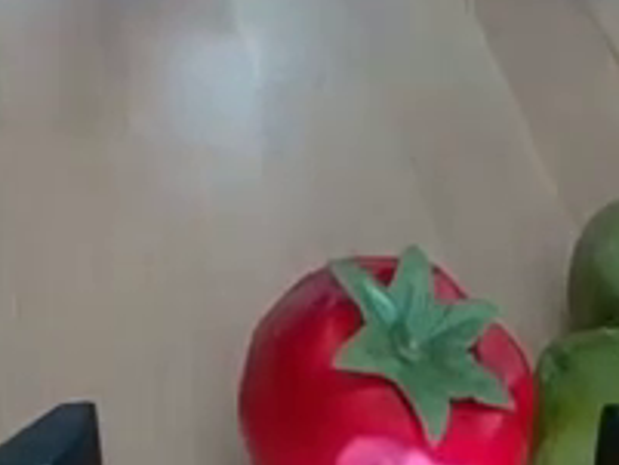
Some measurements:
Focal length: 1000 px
1. Work out how far point (x=207, y=38) is from the camera's viewpoint.
Options: 214 millimetres | 1201 millimetres | 381 millimetres | 676 millimetres
381 millimetres
2. Which has more distance from the camera: point (x=395, y=386) or point (x=229, y=223)?
Options: point (x=229, y=223) | point (x=395, y=386)
point (x=229, y=223)
3. Which object, point (x=565, y=331) or point (x=250, y=109), has more distance to the camera?
Options: point (x=250, y=109) | point (x=565, y=331)
point (x=250, y=109)
4. At what distance from the camera does point (x=558, y=417) appear?
Options: 239 millimetres | 526 millimetres
239 millimetres
